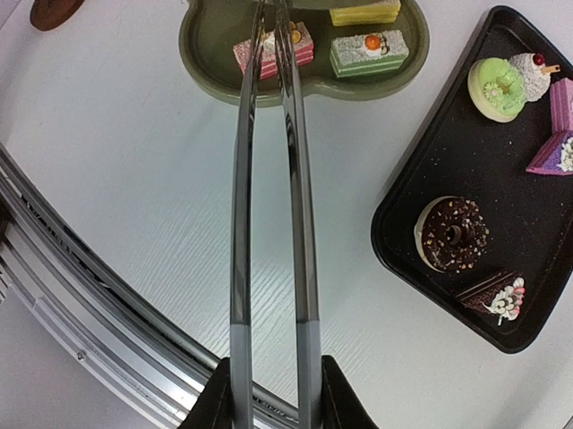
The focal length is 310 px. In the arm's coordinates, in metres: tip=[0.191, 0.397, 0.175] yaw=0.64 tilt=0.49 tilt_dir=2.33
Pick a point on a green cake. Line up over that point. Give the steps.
Green cake: at (374, 53)
Going straight down, the gripper lands at: (290, 277)
Gap right in the picture ≈ 0.079 m
Gap up in the picture ≈ 0.196 m
Picture right, in the arm's axes = (cos(yaw), sin(yaw)) = (cos(0.64), sin(0.64)) = (0.802, 0.597)
Picture up, in the arm's axes = (-sin(yaw), cos(yaw)) = (-0.597, 0.802)
Move = gap right * picture right + gap up * picture up = 0.079 * (0.802, 0.597) + 0.196 * (-0.597, 0.802) = (-0.054, 0.204) m
Goal = tip + move = (0.191, 0.397) + (-0.054, 0.204) = (0.137, 0.601) m
Length of the move = sqrt((-0.054)^2 + 0.204^2) = 0.211 m
Lined up before the move (within 0.02 m)? 0.211 >= 0.02, so no
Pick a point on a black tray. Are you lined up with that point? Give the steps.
Black tray: at (468, 155)
Going straight down, the gripper lands at: (290, 277)
Gap right in the picture ≈ 0.178 m
Gap up in the picture ≈ 0.110 m
Picture right, in the arm's axes = (cos(yaw), sin(yaw)) = (cos(0.64), sin(0.64)) = (0.802, 0.597)
Picture up, in the arm's axes = (-sin(yaw), cos(yaw)) = (-0.597, 0.802)
Move = gap right * picture right + gap up * picture up = 0.178 * (0.802, 0.597) + 0.110 * (-0.597, 0.802) = (0.077, 0.194) m
Goal = tip + move = (0.191, 0.397) + (0.077, 0.194) = (0.268, 0.591) m
Length of the move = sqrt(0.077^2 + 0.194^2) = 0.209 m
Lined up (within 0.02 m)? 0.209 >= 0.02, so no
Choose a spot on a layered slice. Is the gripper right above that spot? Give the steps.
Layered slice: at (301, 36)
Going straight down, the gripper lands at: (290, 277)
Gap right in the picture ≈ 0.014 m
Gap up in the picture ≈ 0.210 m
Picture right, in the arm's axes = (cos(yaw), sin(yaw)) = (cos(0.64), sin(0.64)) = (0.802, 0.597)
Picture up, in the arm's axes = (-sin(yaw), cos(yaw)) = (-0.597, 0.802)
Move = gap right * picture right + gap up * picture up = 0.014 * (0.802, 0.597) + 0.210 * (-0.597, 0.802) = (-0.114, 0.177) m
Goal = tip + move = (0.191, 0.397) + (-0.114, 0.177) = (0.077, 0.574) m
Length of the move = sqrt((-0.114)^2 + 0.177^2) = 0.211 m
Lined up (within 0.02 m)? 0.211 >= 0.02, so no
